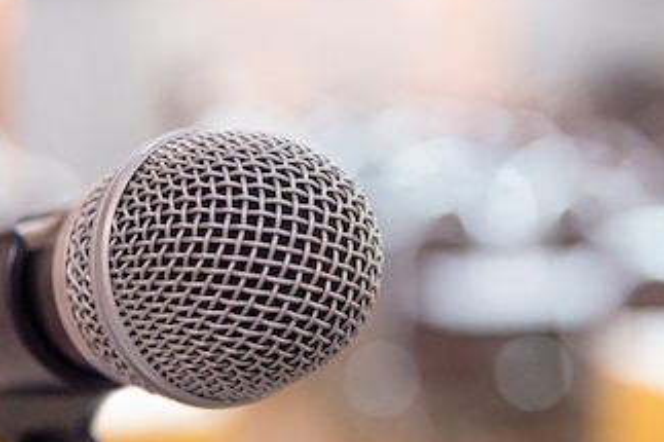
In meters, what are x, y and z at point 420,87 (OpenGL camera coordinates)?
(0.88, 1.34, -14.04)

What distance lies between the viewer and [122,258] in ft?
2.16

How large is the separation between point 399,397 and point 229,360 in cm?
547

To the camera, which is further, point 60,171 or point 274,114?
point 274,114

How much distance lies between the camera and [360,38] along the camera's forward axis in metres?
13.9

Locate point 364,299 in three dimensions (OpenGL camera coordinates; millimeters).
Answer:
(16, -38, -687)

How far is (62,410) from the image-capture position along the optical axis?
0.78 meters

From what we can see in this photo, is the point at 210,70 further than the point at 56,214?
Yes

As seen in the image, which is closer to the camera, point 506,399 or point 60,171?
point 506,399

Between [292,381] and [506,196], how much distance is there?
5624 mm

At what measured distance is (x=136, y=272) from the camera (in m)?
0.65

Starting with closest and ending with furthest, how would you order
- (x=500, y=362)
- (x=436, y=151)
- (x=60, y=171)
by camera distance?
(x=500, y=362) < (x=436, y=151) < (x=60, y=171)

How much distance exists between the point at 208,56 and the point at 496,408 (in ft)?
29.7

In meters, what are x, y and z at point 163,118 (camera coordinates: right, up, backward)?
(-1.57, 0.96, -13.28)

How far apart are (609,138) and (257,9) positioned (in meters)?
4.11

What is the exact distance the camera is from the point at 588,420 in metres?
4.86

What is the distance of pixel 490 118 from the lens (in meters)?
12.5

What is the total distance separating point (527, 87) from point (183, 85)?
3.51m

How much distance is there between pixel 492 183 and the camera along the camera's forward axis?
21.9 ft

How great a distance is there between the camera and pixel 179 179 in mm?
673

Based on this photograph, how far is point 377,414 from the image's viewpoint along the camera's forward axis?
582 centimetres

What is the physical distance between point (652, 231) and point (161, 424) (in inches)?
140

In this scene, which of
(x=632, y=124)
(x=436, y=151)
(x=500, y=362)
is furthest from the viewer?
(x=632, y=124)
